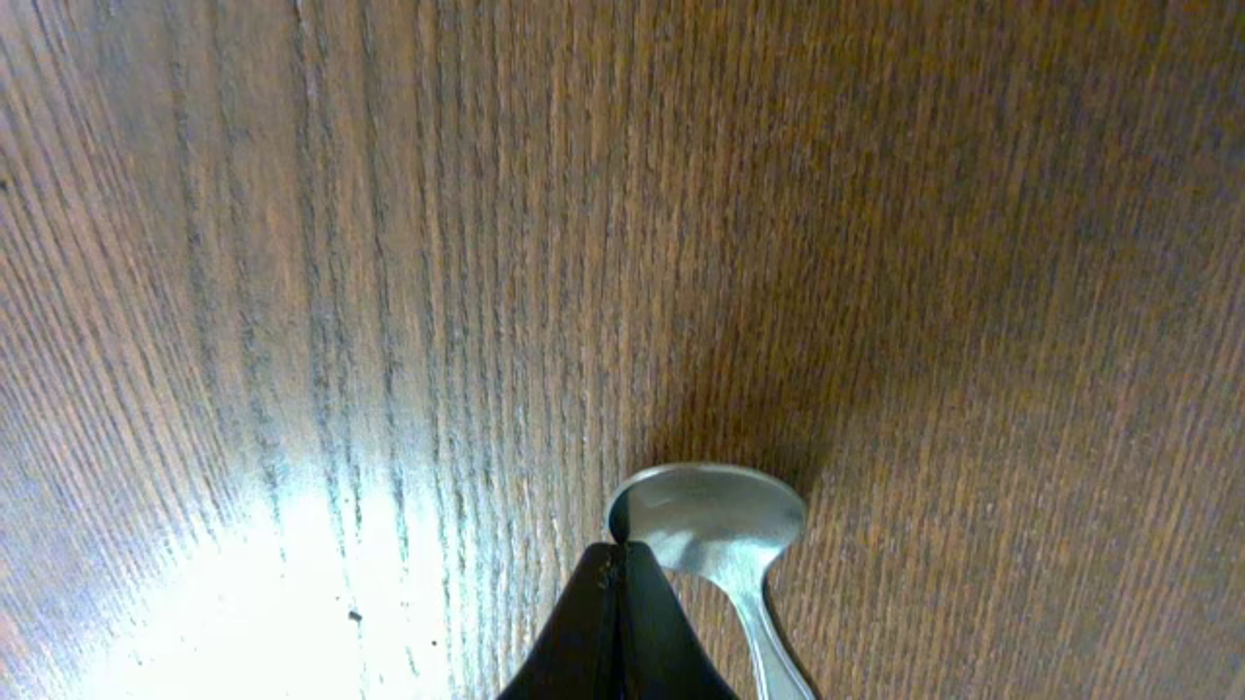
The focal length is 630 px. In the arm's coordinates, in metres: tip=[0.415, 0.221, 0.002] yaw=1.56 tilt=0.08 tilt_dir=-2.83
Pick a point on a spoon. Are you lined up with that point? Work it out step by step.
Spoon: pixel (714, 514)
Where the gripper would land: (620, 538)
Error right in the picture ~ 0.015 m
Error up in the picture ~ 0.006 m
Picture right, in the arm's axes = (cos(yaw), sin(yaw)) = (cos(1.56), sin(1.56)) = (0.011, 1.000)
Picture up, in the arm's axes = (-sin(yaw), cos(yaw)) = (-1.000, 0.011)
Move = error right * picture right + error up * picture up = 0.015 * (0.011, 1.000) + 0.006 * (-1.000, 0.011) = (-0.006, 0.015) m
Goal = tip + move = (0.415, 0.221) + (-0.006, 0.015) = (0.409, 0.236) m
Length of the move = sqrt((-0.006)**2 + 0.015**2) = 0.016 m
Lined up (within 0.02 m)? 0.016 < 0.02, so yes
